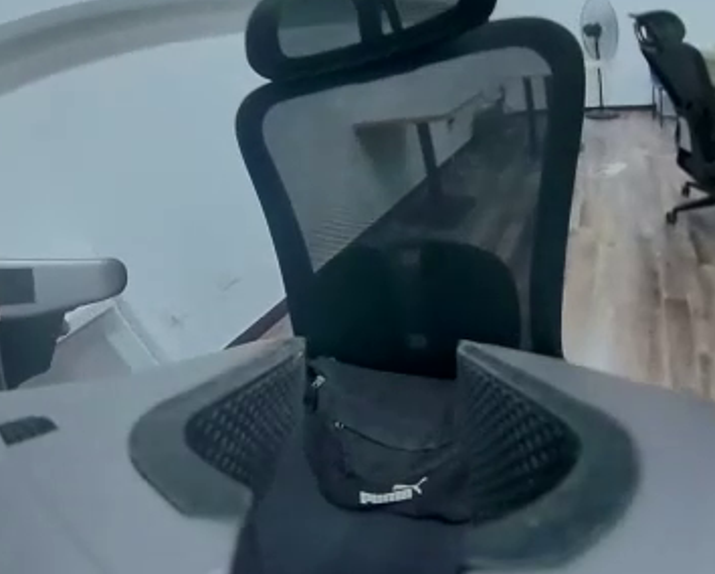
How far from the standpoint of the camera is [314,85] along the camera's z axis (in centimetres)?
37.5

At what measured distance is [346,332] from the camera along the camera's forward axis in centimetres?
53.3

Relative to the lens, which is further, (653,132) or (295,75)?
(653,132)

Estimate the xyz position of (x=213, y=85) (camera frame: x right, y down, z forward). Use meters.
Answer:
(-0.594, -0.754, 0.968)

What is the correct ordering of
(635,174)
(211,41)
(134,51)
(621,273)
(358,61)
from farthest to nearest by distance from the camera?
(635,174)
(621,273)
(211,41)
(134,51)
(358,61)

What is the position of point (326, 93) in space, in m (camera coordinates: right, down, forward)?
(-0.049, -0.271, 0.374)

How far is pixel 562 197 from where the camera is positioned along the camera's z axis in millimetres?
312

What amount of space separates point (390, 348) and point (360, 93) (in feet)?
1.301

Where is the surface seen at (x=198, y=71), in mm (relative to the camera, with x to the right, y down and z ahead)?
(-638, -784, 909)

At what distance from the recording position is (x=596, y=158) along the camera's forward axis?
180.3cm

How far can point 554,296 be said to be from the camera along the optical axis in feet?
1.219

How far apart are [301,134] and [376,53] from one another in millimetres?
166

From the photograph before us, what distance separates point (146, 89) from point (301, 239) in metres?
0.937

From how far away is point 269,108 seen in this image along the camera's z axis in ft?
1.367

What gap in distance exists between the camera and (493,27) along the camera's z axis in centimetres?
25.0

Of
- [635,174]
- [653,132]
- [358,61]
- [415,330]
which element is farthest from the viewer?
[653,132]

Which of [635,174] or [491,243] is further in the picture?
[635,174]

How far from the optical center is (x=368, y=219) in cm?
43.5

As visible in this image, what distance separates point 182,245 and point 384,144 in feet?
3.253

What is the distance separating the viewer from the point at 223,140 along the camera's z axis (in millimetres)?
1072

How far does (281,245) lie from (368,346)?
22.3 centimetres

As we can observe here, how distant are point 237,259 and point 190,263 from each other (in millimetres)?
198

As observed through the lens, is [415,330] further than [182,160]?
No
